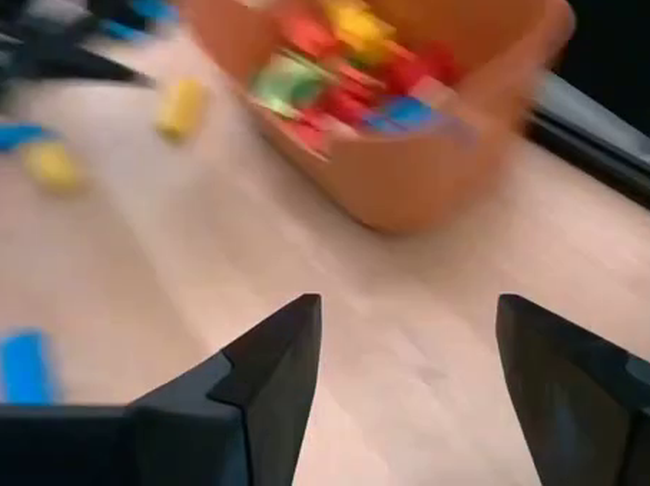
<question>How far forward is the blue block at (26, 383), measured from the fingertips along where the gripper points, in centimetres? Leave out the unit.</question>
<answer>15.3</answer>
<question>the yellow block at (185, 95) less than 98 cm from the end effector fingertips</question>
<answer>yes</answer>
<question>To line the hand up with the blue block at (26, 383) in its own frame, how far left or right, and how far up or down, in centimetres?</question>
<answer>23.6 to the left and 14.7 down</answer>
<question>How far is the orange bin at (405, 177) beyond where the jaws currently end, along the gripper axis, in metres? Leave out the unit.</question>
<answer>0.183</answer>
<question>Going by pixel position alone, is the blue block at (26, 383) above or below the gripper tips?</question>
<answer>below</answer>
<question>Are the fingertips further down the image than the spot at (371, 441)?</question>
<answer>no</answer>
